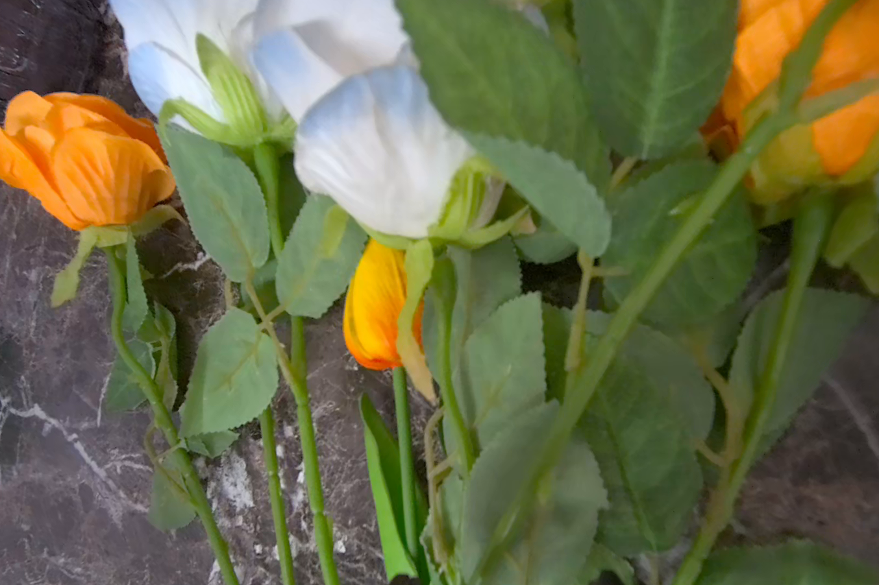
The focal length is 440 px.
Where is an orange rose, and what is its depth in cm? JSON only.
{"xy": [71, 151], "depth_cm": 19.9}
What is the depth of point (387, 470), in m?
0.157
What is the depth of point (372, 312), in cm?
14.5
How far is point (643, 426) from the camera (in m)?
0.108
